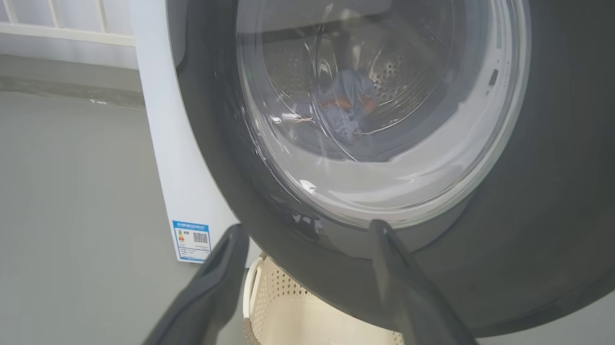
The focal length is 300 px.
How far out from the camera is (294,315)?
57.4 cm

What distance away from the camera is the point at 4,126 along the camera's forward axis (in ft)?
3.134

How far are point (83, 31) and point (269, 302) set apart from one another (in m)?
1.147

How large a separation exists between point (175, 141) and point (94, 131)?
73.6 centimetres

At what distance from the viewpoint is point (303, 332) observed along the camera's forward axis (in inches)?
21.48

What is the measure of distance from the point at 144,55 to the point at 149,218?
0.435m

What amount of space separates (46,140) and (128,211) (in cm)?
45.9

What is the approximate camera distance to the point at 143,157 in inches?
35.70

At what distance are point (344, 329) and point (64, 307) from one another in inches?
19.76

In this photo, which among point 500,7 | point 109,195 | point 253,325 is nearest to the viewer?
point 500,7

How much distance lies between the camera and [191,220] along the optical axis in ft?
1.790

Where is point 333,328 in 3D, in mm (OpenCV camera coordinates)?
(50, 295, 559)

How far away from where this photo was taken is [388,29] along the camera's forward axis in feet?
1.247

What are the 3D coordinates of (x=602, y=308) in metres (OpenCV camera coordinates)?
(0.664, 0.307, 0.622)

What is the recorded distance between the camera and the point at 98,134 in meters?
0.985

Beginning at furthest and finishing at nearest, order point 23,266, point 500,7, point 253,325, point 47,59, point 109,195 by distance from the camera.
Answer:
point 47,59, point 109,195, point 23,266, point 253,325, point 500,7

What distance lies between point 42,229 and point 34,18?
0.851 m

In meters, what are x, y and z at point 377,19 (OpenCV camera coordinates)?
(0.087, -0.191, 0.372)

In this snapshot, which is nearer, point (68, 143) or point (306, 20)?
point (306, 20)

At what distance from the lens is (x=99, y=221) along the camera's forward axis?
693 millimetres

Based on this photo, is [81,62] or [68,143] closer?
[68,143]

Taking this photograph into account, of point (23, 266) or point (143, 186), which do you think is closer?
point (23, 266)

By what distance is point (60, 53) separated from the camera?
115.2 centimetres
